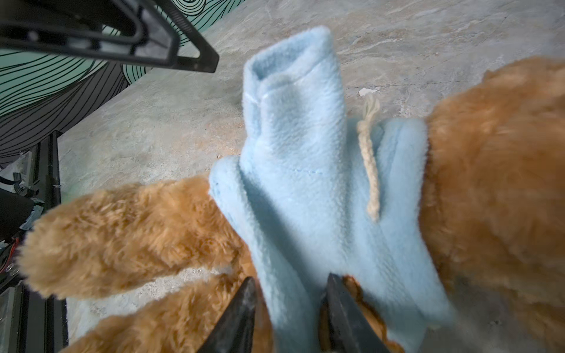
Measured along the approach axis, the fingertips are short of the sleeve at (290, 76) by 2.6 cm.
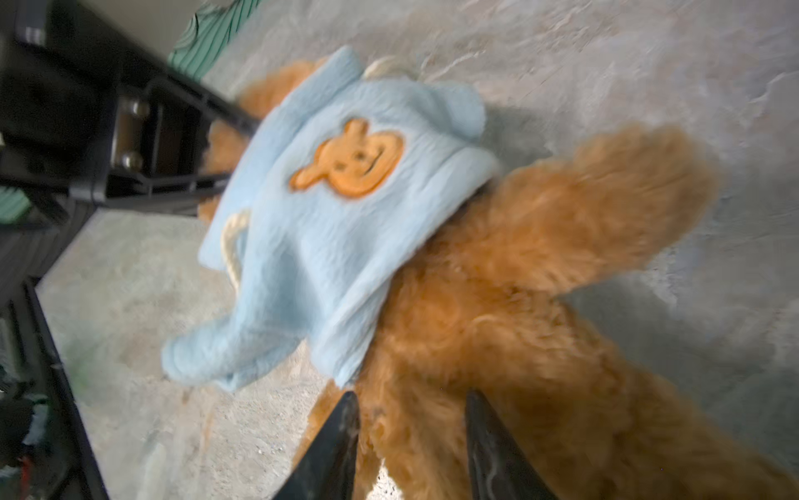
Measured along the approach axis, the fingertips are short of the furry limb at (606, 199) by 2.2 cm.
